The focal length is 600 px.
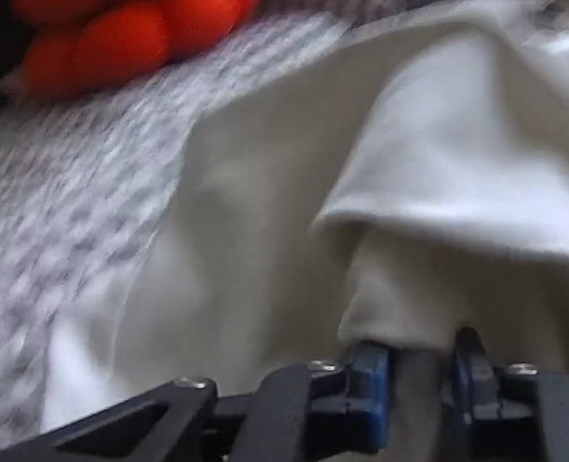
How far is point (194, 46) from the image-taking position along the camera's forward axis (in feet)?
2.43

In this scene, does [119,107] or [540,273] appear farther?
[119,107]

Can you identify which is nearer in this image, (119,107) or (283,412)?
(283,412)

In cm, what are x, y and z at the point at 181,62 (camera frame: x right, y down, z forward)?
(-13.6, -20.8, 74.0)

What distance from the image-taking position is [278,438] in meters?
0.08

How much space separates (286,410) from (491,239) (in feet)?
0.20

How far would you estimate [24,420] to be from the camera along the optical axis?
0.787ft

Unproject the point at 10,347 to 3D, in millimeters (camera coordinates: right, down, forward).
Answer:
(-143, 59, 284)

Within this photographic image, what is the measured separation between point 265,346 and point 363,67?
0.09 meters

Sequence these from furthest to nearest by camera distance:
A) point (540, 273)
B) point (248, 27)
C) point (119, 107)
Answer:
1. point (248, 27)
2. point (119, 107)
3. point (540, 273)

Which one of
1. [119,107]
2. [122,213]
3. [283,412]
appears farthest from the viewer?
[119,107]

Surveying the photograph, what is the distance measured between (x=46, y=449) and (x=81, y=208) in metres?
0.35

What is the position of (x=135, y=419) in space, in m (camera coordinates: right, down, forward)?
(-0.023, 0.028, 0.085)

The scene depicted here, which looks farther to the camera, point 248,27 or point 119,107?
point 248,27

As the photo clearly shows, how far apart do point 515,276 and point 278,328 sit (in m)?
0.07

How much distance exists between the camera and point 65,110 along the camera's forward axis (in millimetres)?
721

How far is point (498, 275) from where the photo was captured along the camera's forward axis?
0.12 metres

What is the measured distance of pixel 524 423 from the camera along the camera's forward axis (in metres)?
0.08

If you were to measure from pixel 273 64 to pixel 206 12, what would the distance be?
0.12 meters

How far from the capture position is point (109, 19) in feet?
2.31

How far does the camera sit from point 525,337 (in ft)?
0.40

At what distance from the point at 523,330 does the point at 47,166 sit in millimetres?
526

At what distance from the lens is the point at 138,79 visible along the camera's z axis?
72.1cm
